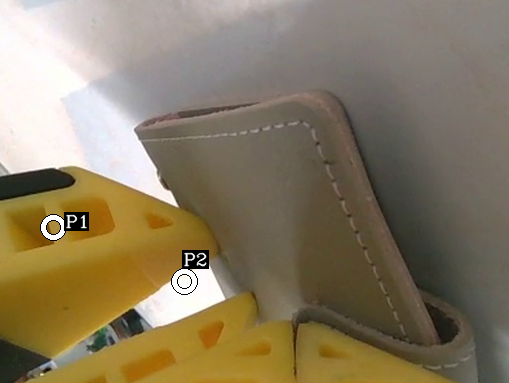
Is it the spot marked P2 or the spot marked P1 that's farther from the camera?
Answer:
the spot marked P2
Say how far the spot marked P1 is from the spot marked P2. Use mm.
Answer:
127 mm
